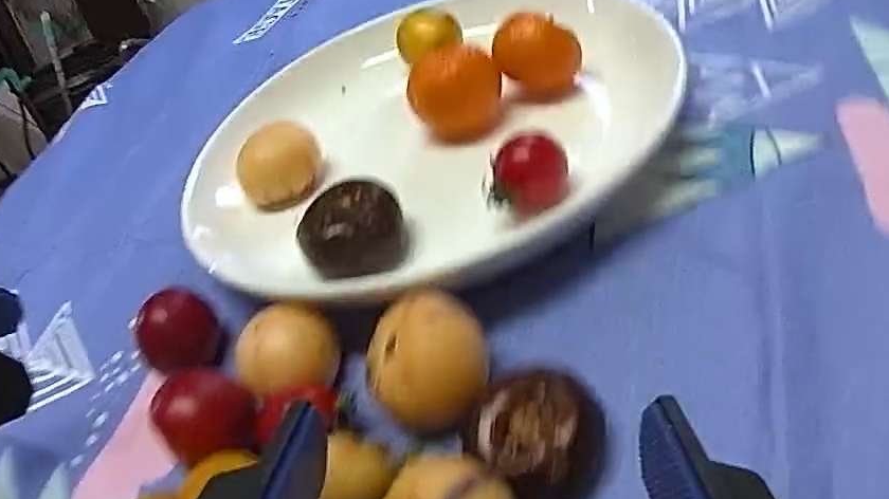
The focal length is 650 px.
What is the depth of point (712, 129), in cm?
27.4
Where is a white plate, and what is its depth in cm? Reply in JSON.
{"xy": [344, 88], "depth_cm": 39.4}
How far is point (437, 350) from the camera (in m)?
0.190
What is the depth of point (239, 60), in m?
0.529
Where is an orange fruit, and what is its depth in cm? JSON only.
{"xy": [455, 82], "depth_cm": 29.7}
